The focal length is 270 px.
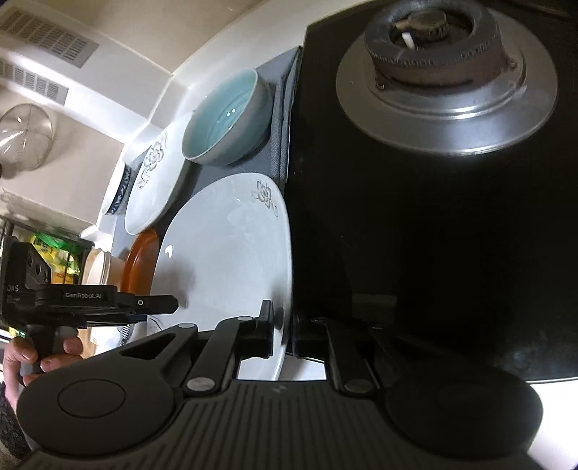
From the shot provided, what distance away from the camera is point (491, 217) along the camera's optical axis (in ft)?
0.394

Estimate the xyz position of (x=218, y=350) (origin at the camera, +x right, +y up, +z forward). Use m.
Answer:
(-0.020, -0.031, 0.073)

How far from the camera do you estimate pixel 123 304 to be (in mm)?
211

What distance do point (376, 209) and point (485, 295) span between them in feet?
0.290

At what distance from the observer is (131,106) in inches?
17.47

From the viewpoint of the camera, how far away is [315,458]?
0.035 m

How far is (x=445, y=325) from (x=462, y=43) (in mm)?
180

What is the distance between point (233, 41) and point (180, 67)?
0.155 metres

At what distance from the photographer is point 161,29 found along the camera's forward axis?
0.374 m

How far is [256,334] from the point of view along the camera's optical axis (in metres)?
0.096

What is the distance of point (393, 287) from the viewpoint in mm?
149

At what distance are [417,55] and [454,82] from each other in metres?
0.031

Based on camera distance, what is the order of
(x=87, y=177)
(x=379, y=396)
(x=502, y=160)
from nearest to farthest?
(x=379, y=396) < (x=502, y=160) < (x=87, y=177)

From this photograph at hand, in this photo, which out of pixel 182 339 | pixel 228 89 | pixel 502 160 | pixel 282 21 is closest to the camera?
pixel 182 339

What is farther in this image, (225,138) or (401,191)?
(225,138)

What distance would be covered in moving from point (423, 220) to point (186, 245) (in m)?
0.201

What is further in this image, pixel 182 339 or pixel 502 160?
pixel 502 160

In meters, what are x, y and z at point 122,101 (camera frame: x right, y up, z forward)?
(-0.337, 0.294, 0.425)

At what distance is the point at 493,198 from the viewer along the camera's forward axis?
0.397 feet

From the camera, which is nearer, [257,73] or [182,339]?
[182,339]

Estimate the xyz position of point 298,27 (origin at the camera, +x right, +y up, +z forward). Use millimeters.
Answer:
(20, 335, 320)

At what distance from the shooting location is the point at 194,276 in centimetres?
23.3

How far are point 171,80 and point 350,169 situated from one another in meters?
0.551
